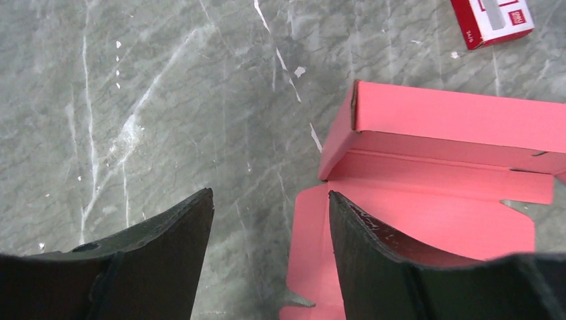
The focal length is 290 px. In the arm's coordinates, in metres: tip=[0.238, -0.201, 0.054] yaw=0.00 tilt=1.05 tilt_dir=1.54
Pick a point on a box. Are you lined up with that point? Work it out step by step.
Box: at (494, 20)
Spot straight below the gripper: (270, 198)
Offset right in the image ≈ 0.148 m
Offset up in the image ≈ 0.119 m
Image right, in the arm's axes = (cos(yaw), sin(yaw)) = (cos(0.00), sin(0.00)) = (1.000, 0.000)
Image up, in the arm's axes = (-sin(yaw), cos(yaw)) = (0.000, 1.000)
Move = offset right × image right + offset up × image up = 0.148 × (1.000, 0.000) + 0.119 × (0.000, 1.000) = (0.148, 0.119) m
New position = tip + move = (0.238, -0.201) + (0.148, 0.119) = (0.386, -0.082) m
Length of the move = √(0.148² + 0.119²) = 0.190 m
Lined up (within 0.02 m)? 0.190 ≥ 0.02, so no
